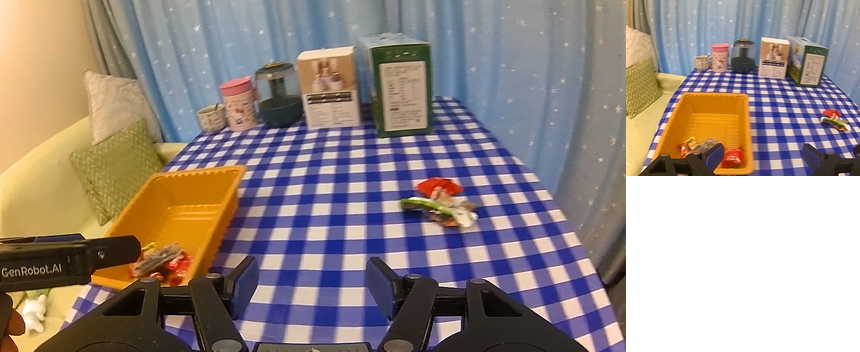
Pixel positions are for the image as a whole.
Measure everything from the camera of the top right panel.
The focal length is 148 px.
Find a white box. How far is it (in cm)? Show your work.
Pixel: (773, 57)
Edge pixels: (759, 57), (788, 60)
Apparent span = sqrt((788 - 759)^2 + (60 - 57)^2) = 29 px
Actual span: about 13.5 cm
Depth = focal length * actual span / apparent span = 148 * 13.5 / 29 = 68.9 cm
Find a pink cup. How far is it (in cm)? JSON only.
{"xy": [720, 57], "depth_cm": 68.0}
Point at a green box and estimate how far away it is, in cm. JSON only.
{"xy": [809, 63], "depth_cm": 60.5}
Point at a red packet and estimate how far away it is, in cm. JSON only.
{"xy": [732, 158], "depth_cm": 29.6}
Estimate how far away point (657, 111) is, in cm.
89.0
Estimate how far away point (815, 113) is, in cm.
52.3
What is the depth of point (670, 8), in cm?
79.5
